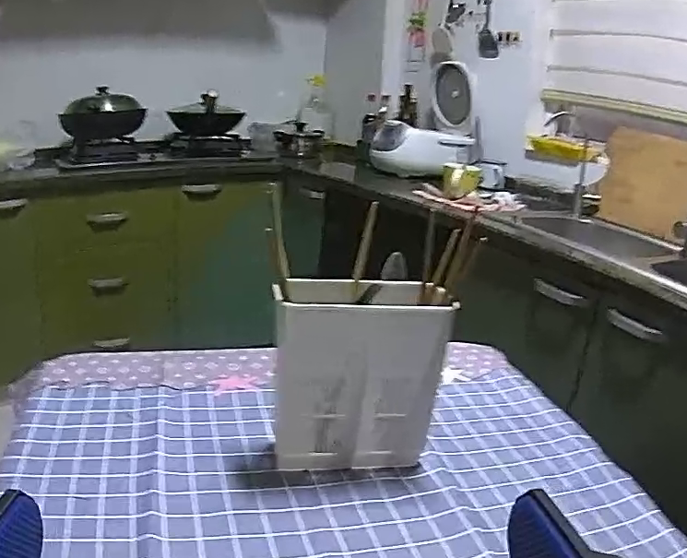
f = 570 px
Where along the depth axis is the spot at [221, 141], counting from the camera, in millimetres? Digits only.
2102

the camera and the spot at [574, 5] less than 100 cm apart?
No

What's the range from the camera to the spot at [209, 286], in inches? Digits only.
78.7

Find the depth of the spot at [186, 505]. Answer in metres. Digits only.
0.416

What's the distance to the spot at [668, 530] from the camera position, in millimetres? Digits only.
422

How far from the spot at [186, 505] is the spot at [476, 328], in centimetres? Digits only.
97.8

